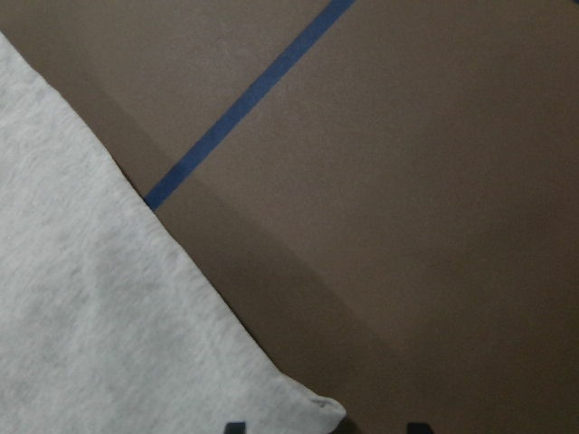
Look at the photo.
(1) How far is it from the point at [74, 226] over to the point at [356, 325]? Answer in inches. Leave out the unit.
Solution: 5.8
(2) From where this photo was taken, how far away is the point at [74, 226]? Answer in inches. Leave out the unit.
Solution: 8.3
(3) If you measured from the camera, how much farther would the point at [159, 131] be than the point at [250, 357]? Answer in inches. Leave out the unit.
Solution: 1.6
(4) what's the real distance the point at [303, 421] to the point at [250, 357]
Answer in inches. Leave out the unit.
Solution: 1.3
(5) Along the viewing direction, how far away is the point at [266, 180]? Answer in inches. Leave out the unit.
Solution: 8.0
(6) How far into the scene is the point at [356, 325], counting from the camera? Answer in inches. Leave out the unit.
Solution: 7.0
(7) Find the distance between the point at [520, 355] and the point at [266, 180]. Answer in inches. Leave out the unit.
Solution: 5.1
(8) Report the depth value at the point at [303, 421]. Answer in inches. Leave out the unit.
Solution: 6.7
